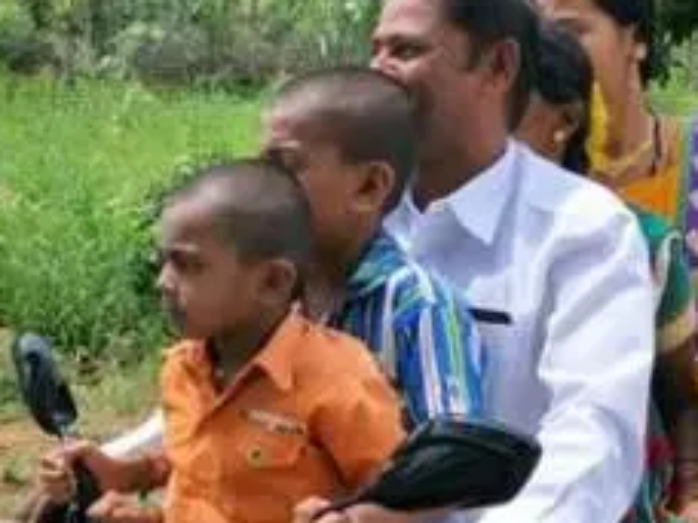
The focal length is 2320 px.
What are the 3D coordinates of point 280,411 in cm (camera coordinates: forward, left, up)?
(266, 8, -17)

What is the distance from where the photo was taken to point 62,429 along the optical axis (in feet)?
10.1

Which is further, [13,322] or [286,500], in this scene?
[13,322]

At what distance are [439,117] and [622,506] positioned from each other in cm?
53

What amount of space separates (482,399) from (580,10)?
1311 millimetres

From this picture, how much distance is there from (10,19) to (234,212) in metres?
20.5

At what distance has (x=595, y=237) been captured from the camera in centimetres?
289

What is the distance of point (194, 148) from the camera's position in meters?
14.8

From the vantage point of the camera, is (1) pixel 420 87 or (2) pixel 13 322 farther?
(2) pixel 13 322

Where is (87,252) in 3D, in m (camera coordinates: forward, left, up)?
(10.67, 1.21, 0.04)

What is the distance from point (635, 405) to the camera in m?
2.79

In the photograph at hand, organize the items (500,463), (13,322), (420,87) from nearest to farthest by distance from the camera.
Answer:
(500,463)
(420,87)
(13,322)

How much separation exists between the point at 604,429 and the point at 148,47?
1977 cm

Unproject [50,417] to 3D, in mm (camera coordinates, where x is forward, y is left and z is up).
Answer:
(3087, 399, -209)

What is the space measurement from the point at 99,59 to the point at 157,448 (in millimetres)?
19377

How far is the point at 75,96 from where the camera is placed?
60.6ft

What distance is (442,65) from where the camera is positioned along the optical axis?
291 centimetres

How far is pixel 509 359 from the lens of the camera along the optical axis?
2.91 meters

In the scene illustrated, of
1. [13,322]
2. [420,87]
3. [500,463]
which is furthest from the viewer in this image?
[13,322]

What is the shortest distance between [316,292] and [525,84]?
40 centimetres

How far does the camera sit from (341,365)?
2669 mm

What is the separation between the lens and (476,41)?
2905mm
